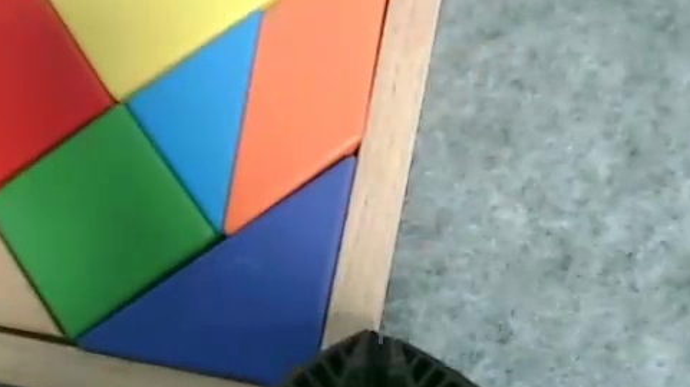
If we moved the green square instead of the camera, which way sideways would it need to go to be horizontally centred in the photo?

Right.

For grasp planning: is the width of the green square less than 20 mm?

No.

